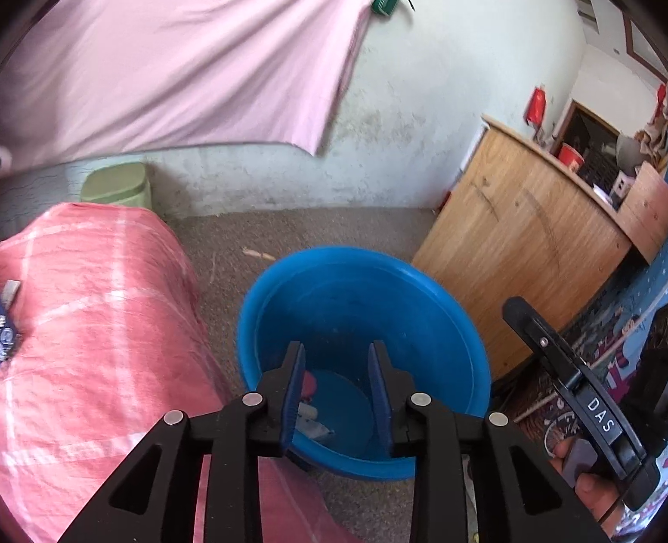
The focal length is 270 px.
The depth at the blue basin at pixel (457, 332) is 29 centimeters.
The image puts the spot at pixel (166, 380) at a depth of 11 centimeters.
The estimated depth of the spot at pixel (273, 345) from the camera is 27 centimeters.
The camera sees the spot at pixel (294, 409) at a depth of 8 centimeters.
